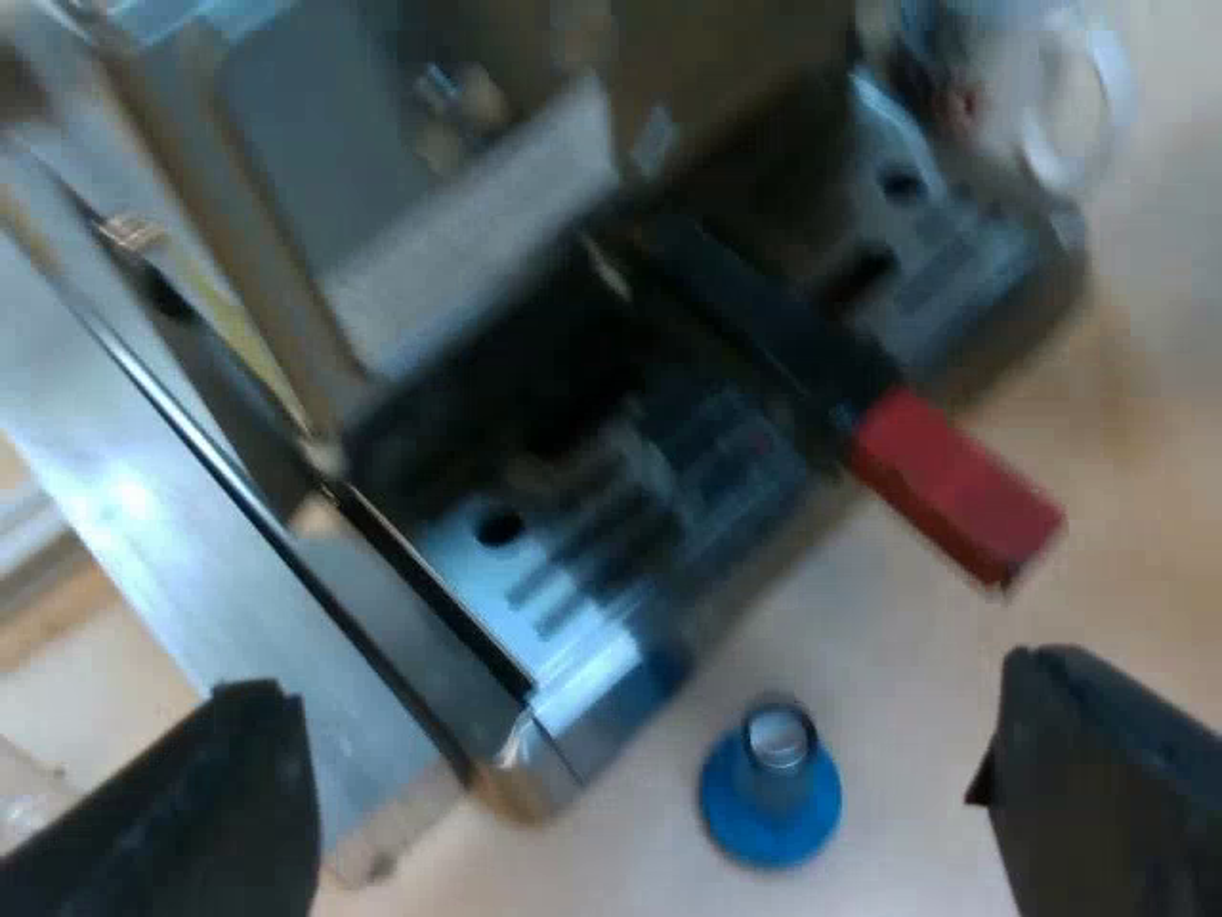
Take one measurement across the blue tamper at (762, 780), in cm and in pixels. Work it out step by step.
Real size ≈ 5.2 cm
Edge pixels: (719, 737), (826, 844)
Apparent size = sqrt((826 - 719)^2 + (844 - 737)^2) = 151 px
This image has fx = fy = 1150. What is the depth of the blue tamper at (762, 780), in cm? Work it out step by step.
Depth = focal length * real size / apparent size = 1150 * 5.2 / 151 = 39.6 cm
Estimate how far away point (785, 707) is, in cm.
36.8
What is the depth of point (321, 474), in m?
0.427
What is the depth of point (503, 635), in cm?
39.8
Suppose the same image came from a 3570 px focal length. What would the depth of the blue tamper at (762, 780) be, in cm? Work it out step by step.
Depth = focal length * real size / apparent size = 3570 * 5.2 / 151 = 122.9 cm
